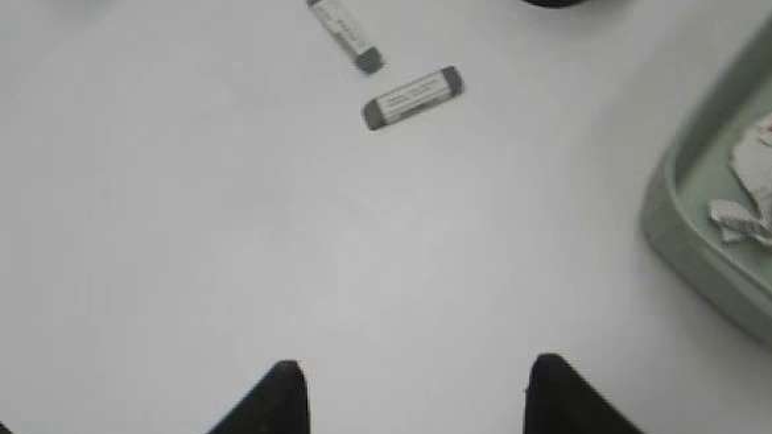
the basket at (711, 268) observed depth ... 31.4 centimetres.
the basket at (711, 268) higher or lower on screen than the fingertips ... Higher.
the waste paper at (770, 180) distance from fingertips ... 33.7 centimetres.
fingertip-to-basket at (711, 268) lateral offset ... Right: 14.4 centimetres.
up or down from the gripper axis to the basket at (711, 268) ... Down.
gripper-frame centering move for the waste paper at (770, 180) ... Right: 20.9 centimetres and down: 3.6 centimetres.
